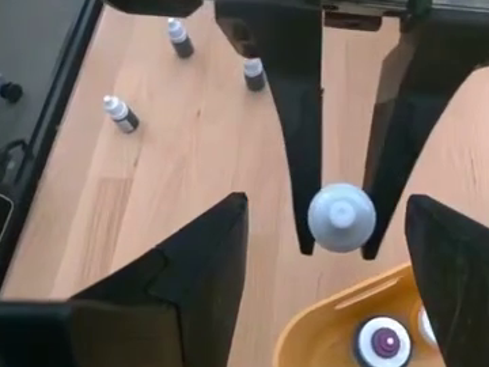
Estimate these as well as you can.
What would you say the width of the white cap located at (340,219) is? Reply in plain English. Answer: A gripper closing on the white cap located at (340,219) needs an opening of about 0.7 inches.
Give me the depth of the bottle located at (117,109). Reply in plain English. Answer: The bottle located at (117,109) sits 15.8 inches from the camera.
What's the 3D distance the bottle located at (117,109) to the white cap located at (340,219)? Reply in plain English. Answer: The distance of the bottle located at (117,109) from the white cap located at (340,219) is about 13.3 inches.
distance from camera to the white cap located at (340,219)? Reply in plain English. Answer: The distance between the lens and the white cap located at (340,219) is 4.5 inches.
